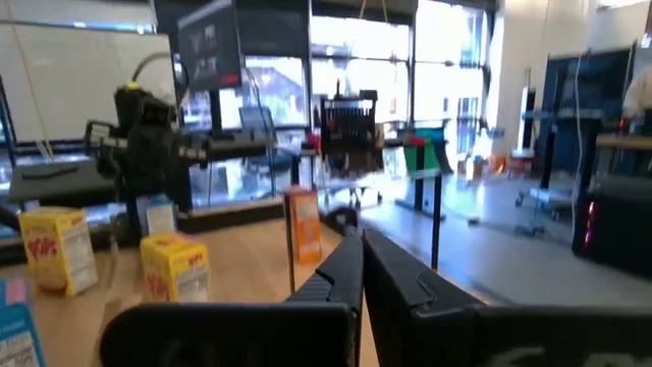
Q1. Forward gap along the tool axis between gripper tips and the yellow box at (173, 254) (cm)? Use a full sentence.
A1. The yellow box at (173, 254) lies ahead of the gripper tips, along the gripper axis, by 19.5 cm.

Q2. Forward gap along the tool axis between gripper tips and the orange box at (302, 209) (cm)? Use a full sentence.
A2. The orange box at (302, 209) lies ahead of the gripper tips, along the gripper axis, by 40.6 cm.

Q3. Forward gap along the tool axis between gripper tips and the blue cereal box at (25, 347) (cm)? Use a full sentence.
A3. The blue cereal box at (25, 347) lies ahead of the gripper tips, along the gripper axis, by 9.7 cm.

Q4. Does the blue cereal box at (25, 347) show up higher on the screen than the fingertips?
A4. No.

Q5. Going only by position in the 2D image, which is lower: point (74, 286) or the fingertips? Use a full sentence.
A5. In the 2D image, point (74, 286) appears lower than the fingertips.

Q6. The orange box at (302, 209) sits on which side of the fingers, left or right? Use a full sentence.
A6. From the hand's current position, the orange box at (302, 209) is to the left.

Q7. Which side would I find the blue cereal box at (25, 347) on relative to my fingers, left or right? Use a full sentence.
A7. Relative to my fingers, the blue cereal box at (25, 347) is on my left.

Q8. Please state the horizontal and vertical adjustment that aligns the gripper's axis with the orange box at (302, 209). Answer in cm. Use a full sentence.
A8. Aligning the claw with the orange box at (302, 209) in the gripper's own frame takes 6.3 cm left and 17.7 cm down.

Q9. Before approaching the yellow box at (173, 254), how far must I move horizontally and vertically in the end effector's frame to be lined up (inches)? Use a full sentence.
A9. To center the yellow box at (173, 254) on the tool axis, the gripper moves 6.9 in left and 5.1 in down.

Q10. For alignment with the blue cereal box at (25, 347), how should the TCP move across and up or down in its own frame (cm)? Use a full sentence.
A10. To line the gripper up with the blue cereal box at (25, 347) in its own frame, it should move 24.7 cm left and 15.0 cm down.

